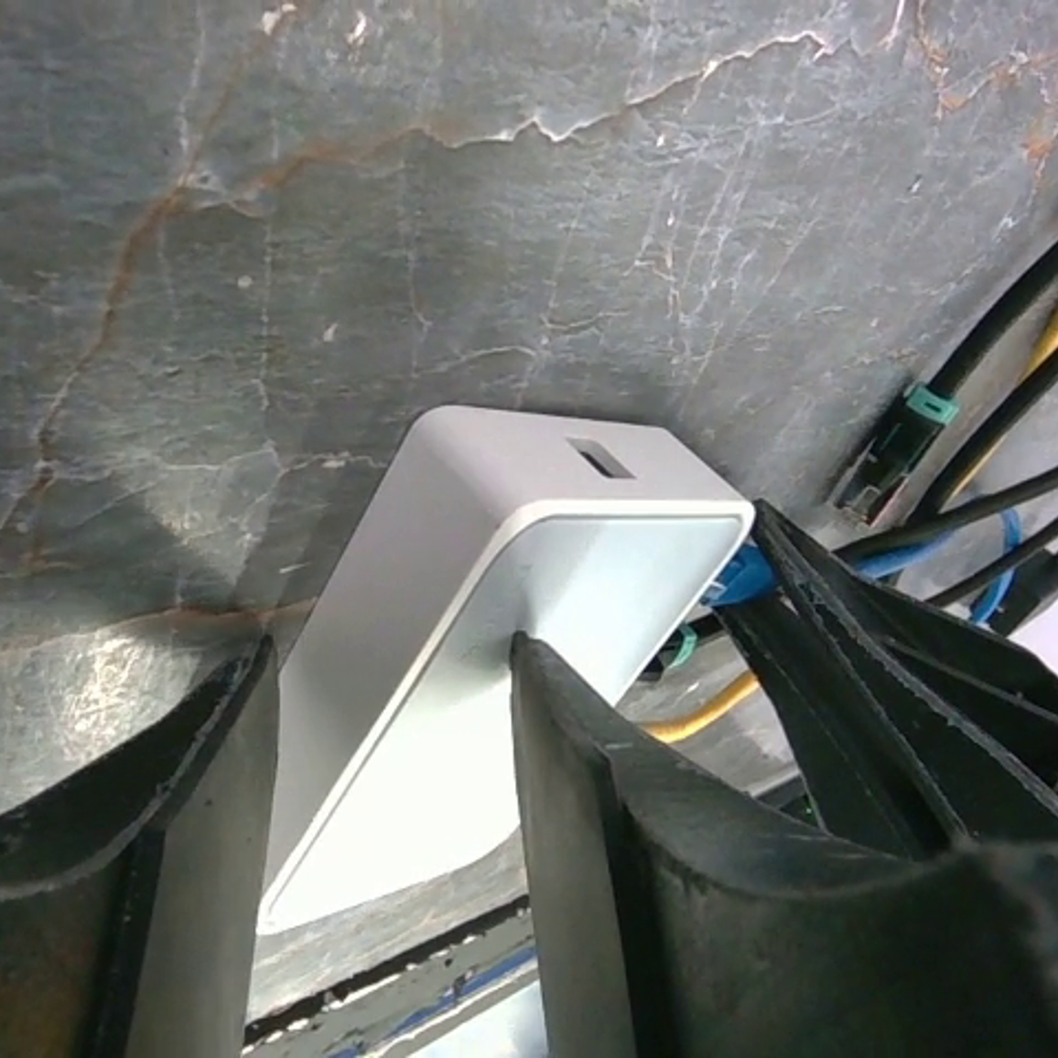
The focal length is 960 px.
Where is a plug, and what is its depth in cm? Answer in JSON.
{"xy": [920, 413], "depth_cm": 23.9}
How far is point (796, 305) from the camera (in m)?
0.177
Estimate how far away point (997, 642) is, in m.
0.218
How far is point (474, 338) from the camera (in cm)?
13.0
